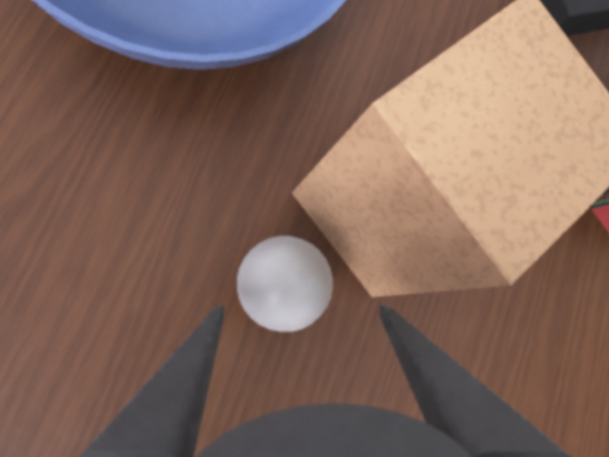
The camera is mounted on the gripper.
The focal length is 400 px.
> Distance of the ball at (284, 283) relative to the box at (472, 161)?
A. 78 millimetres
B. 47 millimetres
A
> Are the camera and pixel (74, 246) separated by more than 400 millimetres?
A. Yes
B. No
B
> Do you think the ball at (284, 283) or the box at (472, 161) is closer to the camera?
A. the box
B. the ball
A
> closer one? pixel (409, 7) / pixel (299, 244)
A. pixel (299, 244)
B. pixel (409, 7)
A
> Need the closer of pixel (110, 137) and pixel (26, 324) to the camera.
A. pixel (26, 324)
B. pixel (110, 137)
A
